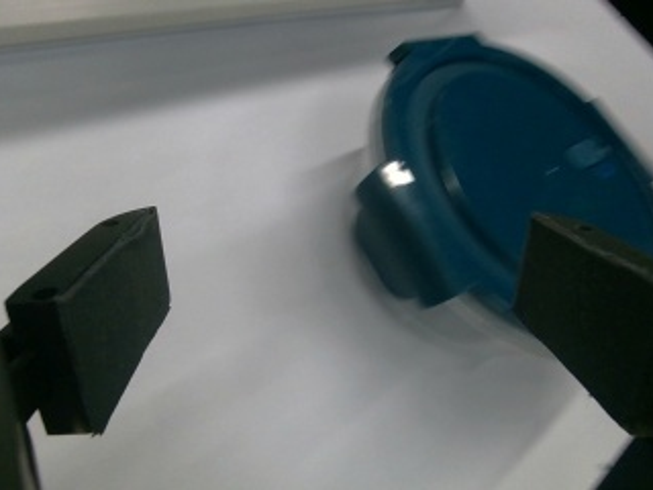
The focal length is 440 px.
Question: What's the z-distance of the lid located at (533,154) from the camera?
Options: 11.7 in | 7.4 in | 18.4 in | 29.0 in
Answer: 7.4 in

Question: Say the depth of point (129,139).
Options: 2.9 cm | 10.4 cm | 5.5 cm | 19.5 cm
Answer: 19.5 cm

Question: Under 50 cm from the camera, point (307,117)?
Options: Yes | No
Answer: Yes

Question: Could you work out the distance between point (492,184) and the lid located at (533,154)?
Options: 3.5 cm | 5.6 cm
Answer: 3.5 cm

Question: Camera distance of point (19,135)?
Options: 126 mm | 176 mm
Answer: 176 mm

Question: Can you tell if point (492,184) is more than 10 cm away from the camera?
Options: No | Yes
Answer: Yes

